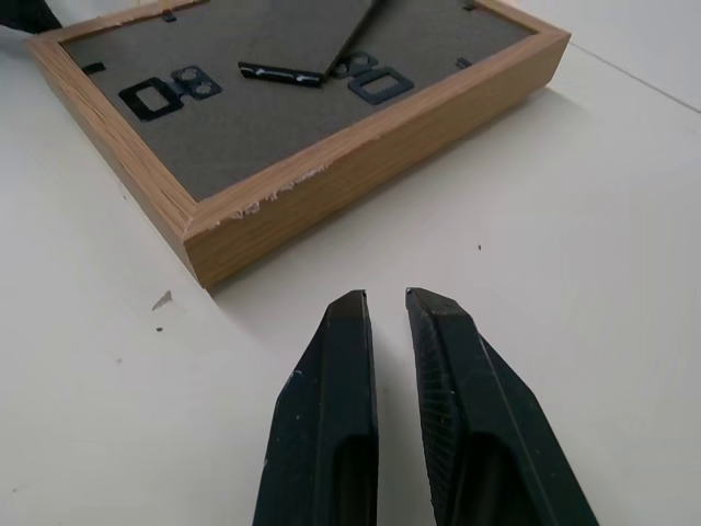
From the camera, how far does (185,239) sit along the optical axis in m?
0.105

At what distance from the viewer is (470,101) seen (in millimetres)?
153

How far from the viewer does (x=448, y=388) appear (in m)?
0.065

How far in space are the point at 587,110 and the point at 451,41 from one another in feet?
0.226

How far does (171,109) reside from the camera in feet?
0.461

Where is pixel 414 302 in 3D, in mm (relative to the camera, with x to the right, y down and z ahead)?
(15, 9, 92)

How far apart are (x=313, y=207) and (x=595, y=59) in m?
0.175

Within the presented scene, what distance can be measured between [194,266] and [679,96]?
0.222 meters

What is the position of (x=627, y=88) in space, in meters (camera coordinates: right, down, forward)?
(0.130, -0.080, 0.197)

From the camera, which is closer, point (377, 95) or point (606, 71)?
point (377, 95)

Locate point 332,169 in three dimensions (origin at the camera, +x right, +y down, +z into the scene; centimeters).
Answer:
(-0.4, -2.7, 12.6)

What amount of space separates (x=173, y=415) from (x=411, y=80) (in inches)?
5.07

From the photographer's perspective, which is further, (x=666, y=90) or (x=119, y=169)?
(x=666, y=90)

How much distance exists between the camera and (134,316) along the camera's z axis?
4.68 inches

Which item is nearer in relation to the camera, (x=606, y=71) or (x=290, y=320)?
(x=290, y=320)

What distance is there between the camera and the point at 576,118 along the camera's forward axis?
0.182 metres

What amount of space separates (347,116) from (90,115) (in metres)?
0.083

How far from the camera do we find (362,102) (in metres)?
0.143

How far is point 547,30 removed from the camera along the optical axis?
0.171 m

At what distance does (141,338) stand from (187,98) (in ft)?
0.266

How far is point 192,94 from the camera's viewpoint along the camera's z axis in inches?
5.74
